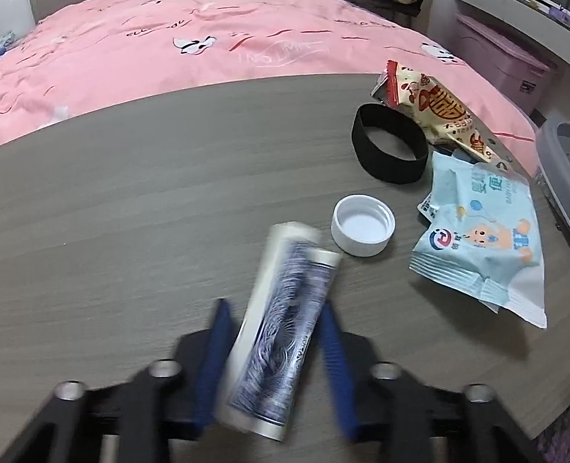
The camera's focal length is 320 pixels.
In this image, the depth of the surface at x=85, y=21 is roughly 885 mm.
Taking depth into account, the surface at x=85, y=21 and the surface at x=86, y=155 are 1269 mm apart.
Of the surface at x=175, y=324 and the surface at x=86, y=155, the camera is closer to the surface at x=175, y=324.
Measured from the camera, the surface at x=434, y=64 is 512 mm away.
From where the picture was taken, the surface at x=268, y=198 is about 169 mm away.
